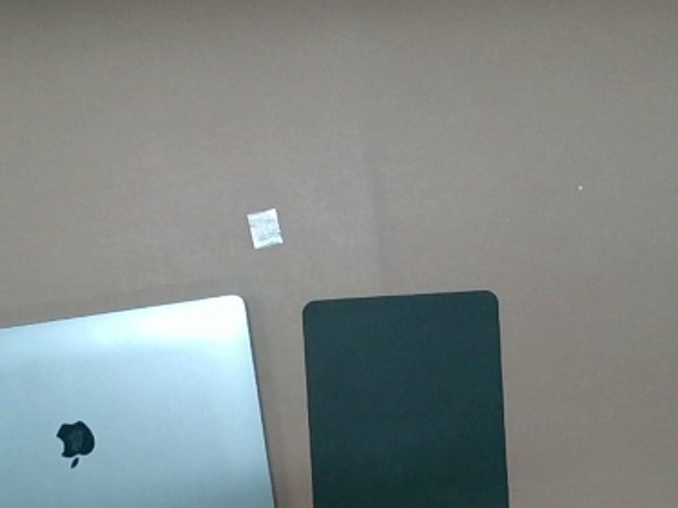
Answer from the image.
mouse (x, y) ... Not in view.
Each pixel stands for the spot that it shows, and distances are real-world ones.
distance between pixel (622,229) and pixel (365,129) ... 0.231m.
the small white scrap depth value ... 0.588m.
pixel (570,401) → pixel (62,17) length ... 0.533m.
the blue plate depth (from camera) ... Blue plate not visible.
